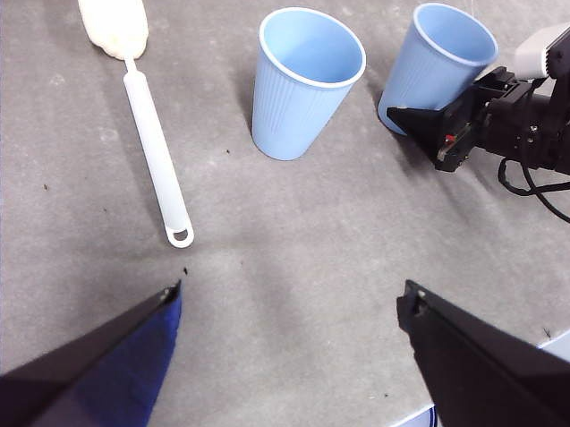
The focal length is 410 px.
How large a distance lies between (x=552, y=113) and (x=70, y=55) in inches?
15.99

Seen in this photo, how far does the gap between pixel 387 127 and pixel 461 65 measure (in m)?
0.117

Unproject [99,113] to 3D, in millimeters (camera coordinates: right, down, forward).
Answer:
(-159, -86, 353)

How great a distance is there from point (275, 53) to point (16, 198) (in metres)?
0.223

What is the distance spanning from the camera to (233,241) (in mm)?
325

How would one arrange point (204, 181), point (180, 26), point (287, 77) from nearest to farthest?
point (287, 77) < point (204, 181) < point (180, 26)

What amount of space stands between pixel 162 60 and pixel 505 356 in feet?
1.317

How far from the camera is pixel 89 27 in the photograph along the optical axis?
36.1cm

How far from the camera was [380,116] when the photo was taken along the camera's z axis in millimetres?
435

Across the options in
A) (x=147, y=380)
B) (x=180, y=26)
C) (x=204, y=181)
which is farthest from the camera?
(x=180, y=26)

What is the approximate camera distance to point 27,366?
0.084 m

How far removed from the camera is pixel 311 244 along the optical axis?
1.120 ft

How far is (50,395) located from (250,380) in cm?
22.4

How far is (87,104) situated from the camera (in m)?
0.354

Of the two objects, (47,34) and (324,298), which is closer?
(324,298)

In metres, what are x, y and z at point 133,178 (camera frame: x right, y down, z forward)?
(-0.122, -0.028, 0.330)

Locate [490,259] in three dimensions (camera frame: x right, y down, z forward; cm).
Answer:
(19.4, 4.3, 38.2)

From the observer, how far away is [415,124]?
0.388m

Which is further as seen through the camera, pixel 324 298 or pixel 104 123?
pixel 104 123

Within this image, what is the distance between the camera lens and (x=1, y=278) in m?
0.270

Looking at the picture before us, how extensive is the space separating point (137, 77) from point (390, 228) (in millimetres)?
259

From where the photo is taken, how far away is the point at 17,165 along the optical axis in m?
0.311

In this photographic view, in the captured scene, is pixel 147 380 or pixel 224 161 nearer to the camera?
pixel 147 380
